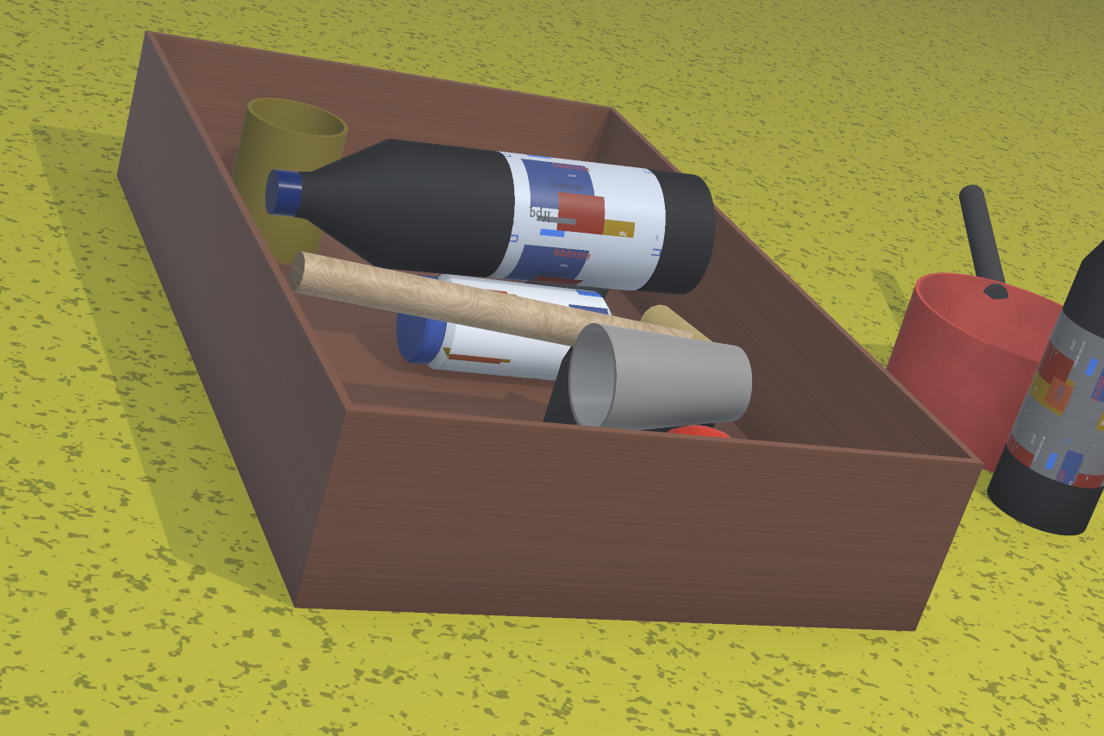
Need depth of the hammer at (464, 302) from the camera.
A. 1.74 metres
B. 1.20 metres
B.

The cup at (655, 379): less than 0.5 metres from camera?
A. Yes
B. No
B.

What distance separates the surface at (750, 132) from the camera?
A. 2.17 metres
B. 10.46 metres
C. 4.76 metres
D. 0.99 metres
A.

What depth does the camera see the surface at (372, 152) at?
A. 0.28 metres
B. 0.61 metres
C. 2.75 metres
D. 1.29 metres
D.

